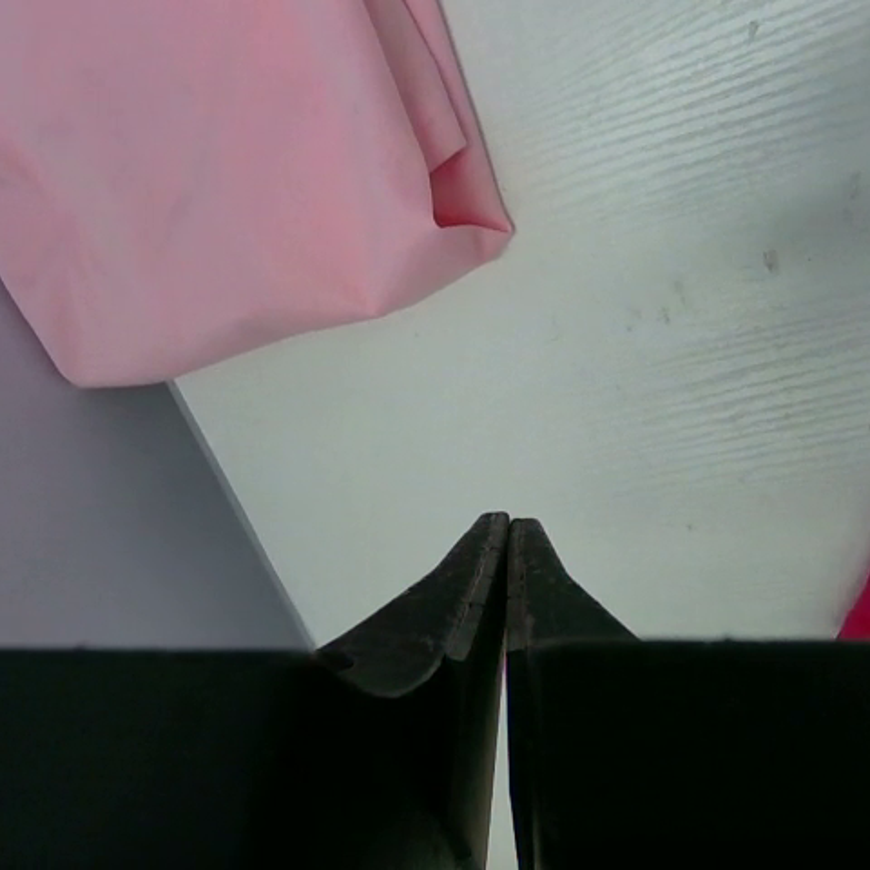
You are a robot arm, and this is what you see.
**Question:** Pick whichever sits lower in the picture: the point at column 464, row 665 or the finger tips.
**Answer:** the point at column 464, row 665

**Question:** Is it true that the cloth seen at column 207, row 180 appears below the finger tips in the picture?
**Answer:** no

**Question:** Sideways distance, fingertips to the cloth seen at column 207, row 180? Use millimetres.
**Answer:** left 114

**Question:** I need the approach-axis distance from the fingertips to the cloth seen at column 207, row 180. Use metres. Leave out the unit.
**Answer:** 0.154

